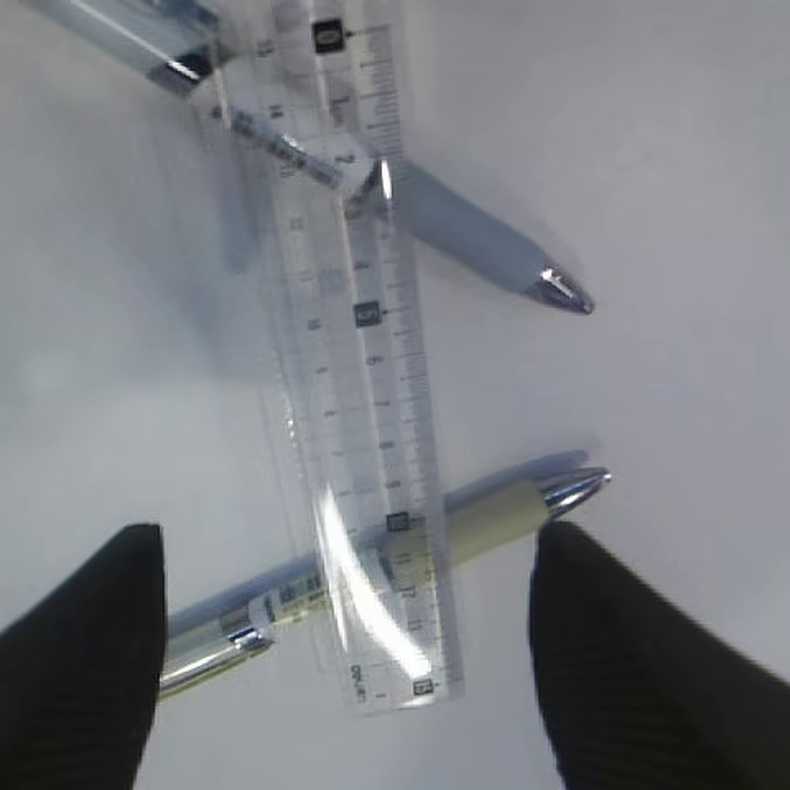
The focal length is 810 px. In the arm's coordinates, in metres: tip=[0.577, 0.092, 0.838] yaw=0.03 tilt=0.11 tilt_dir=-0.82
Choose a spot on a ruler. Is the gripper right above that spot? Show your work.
Ruler: pixel (310, 74)
Spot straight below the gripper: (329, 406)
Gap right in the image ≈ -0.004 m
Gap up in the image ≈ 0.066 m
Image right, in the arm's axes = (cos(yaw), sin(yaw)) = (cos(0.03), sin(0.03)) = (1.000, 0.030)
Image up, in the arm's axes = (-sin(yaw), cos(yaw)) = (-0.030, 1.000)
Move = gap right * image right + gap up * image up = -0.004 * (1.000, 0.030) + 0.066 * (-0.030, 1.000) = (-0.006, 0.066) m
Goal = tip + move = (0.577, 0.092) + (-0.006, 0.066) = (0.571, 0.158) m
Distance to move = sqrt((-0.006)^2 + 0.066^2) = 0.066 m
Lined up (within 0.02 m)? 0.066 >= 0.02, so no
